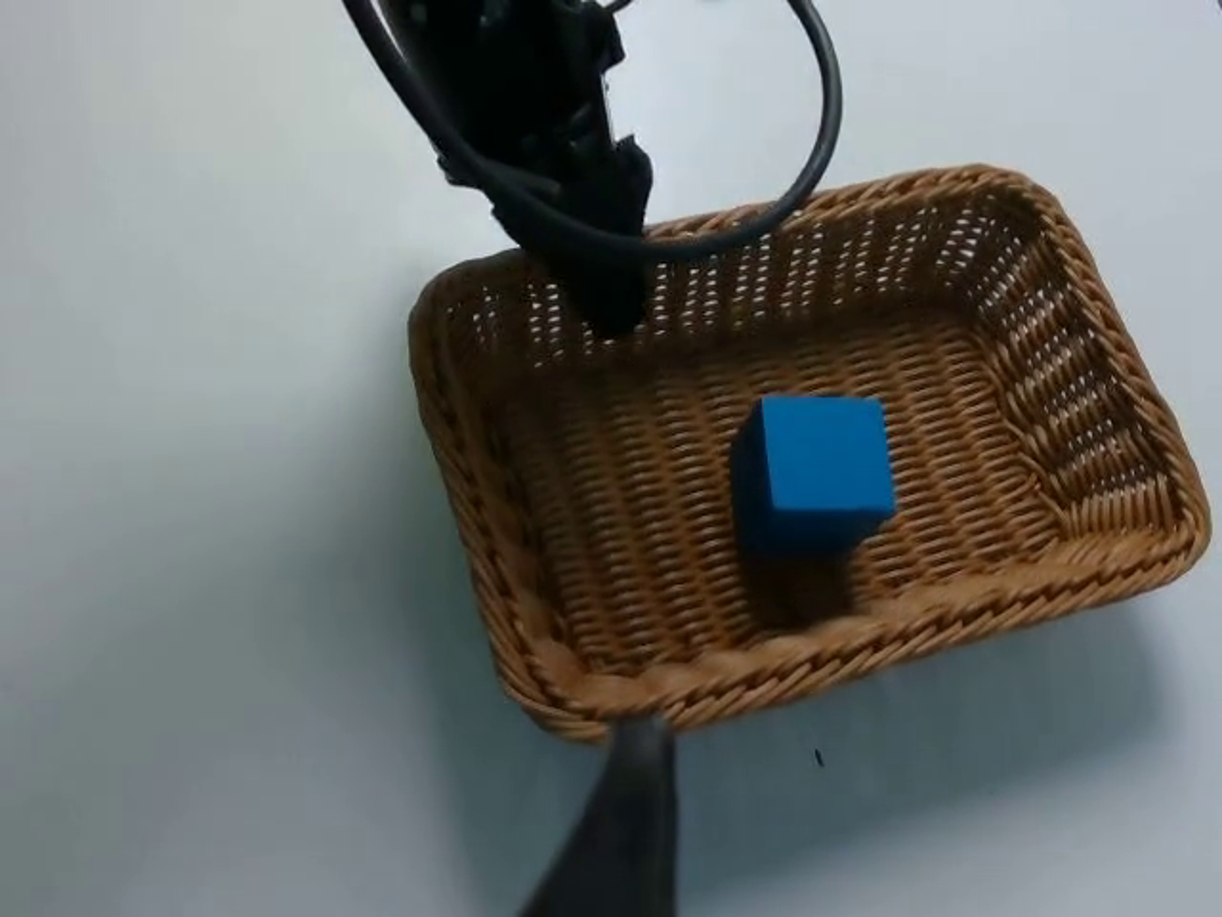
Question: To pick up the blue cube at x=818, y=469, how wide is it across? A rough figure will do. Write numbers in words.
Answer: seven centimetres

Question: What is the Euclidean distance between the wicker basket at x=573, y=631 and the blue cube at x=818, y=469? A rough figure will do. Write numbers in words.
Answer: twelve centimetres

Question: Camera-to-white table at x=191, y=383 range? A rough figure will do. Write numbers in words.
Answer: forty-eight centimetres

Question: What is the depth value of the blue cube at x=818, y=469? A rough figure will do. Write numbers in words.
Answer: forty-five centimetres

